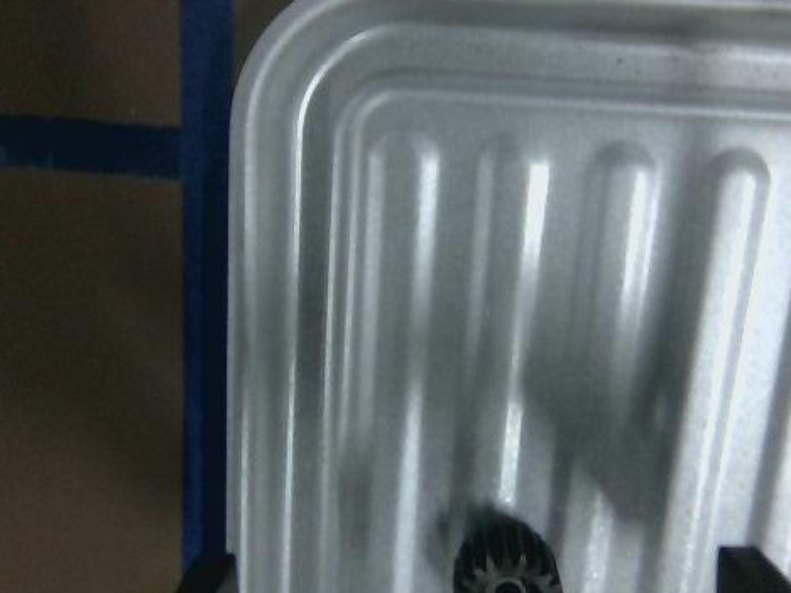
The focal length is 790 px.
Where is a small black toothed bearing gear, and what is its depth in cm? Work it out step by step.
Position in the image: (506, 582)
Edge pixels: (453, 583), (560, 583)
Size in the image = 560 − 453 = 107 px
True size ≈ 2.1 cm
Distance = focal length × true size ÷ size in the image = 790 × 2.1 ÷ 107 = 15.5 cm
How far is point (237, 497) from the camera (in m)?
0.16
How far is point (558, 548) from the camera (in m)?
0.16
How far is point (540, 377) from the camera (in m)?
0.15
